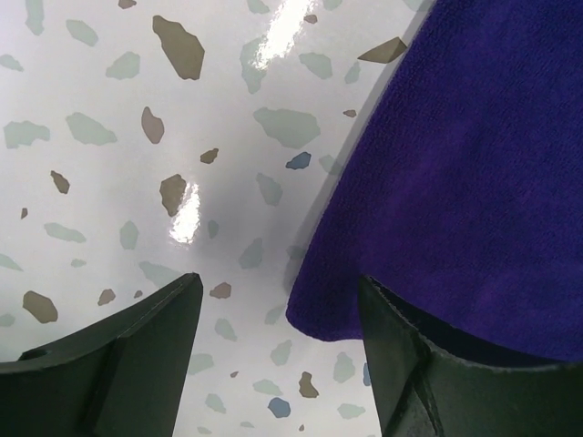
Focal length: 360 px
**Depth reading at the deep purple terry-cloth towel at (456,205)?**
Its depth is about 15.4 centimeters.

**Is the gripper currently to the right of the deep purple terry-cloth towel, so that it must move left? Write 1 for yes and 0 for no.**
0

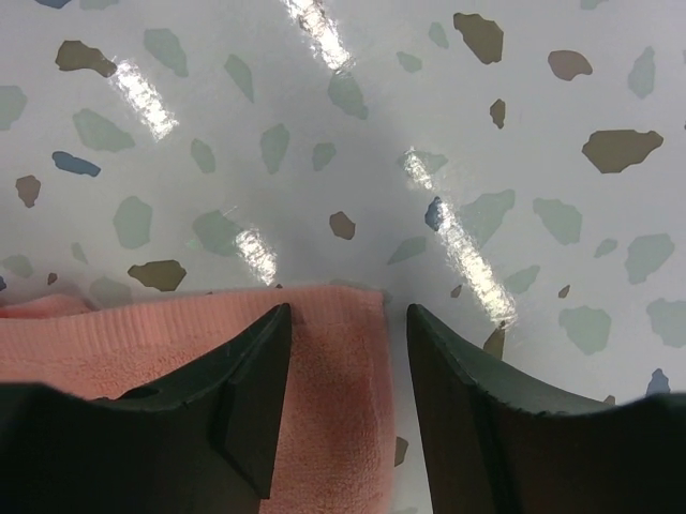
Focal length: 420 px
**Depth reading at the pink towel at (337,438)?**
Its depth is about 15.9 centimeters.

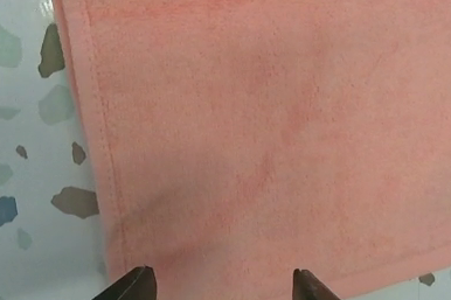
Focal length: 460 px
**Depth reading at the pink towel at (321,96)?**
Its depth is about 20.9 centimeters.

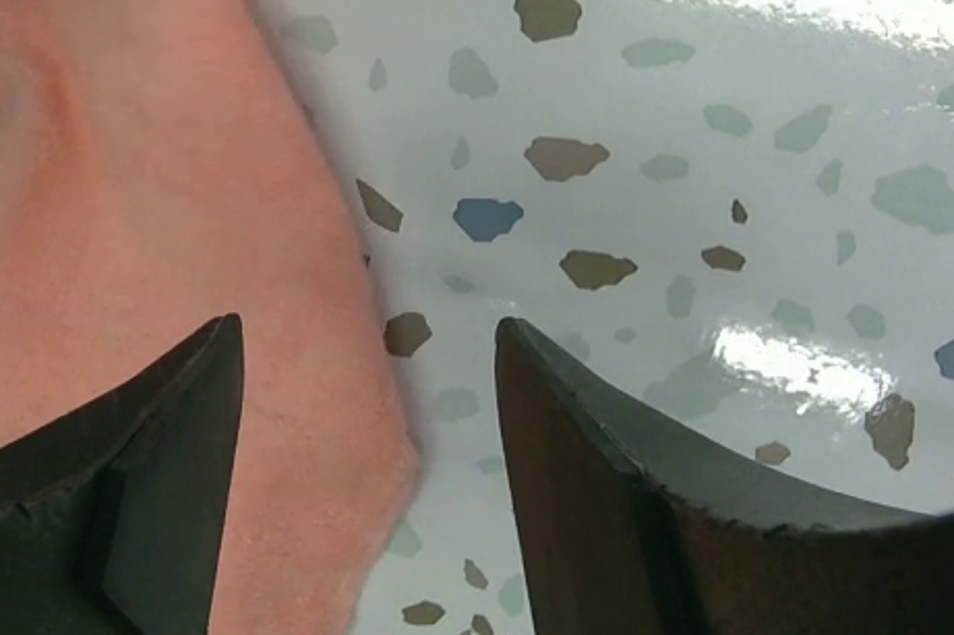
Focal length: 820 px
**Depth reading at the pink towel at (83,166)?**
Its depth is about 24.5 centimeters.

